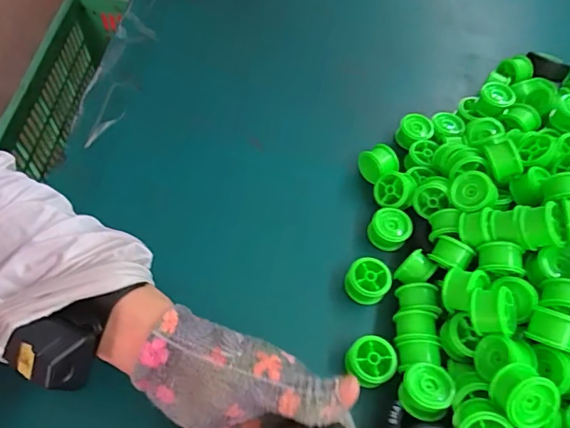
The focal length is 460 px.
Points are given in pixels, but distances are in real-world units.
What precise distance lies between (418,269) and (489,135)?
0.166 meters

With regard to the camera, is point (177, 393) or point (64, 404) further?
point (64, 404)

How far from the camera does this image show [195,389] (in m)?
0.273

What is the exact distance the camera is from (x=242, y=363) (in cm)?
27.2

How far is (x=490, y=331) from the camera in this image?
0.321 m

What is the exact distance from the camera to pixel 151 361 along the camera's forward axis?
0.283 meters

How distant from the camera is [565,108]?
45.3 centimetres

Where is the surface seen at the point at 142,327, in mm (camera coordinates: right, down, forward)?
(-91, 72, 297)

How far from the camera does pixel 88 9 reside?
1.057 metres

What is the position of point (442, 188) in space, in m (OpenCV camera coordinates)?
(0.134, -0.022, 0.397)

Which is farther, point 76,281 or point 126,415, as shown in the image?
point 126,415

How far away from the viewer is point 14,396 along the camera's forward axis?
334mm

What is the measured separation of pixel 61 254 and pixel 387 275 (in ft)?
0.808

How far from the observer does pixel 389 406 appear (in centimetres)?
33.4

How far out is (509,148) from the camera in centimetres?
39.5

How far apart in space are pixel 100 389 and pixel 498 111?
1.458 ft

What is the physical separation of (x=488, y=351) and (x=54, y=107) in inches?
37.54

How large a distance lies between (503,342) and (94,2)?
109.0cm

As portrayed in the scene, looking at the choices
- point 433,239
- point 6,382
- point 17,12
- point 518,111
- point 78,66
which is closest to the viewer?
point 6,382

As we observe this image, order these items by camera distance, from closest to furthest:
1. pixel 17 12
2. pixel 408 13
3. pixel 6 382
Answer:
1. pixel 6 382
2. pixel 408 13
3. pixel 17 12

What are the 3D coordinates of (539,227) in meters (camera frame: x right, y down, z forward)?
(0.187, 0.010, 0.343)

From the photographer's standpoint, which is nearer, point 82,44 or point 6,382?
point 6,382

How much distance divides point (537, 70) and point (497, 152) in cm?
20.2
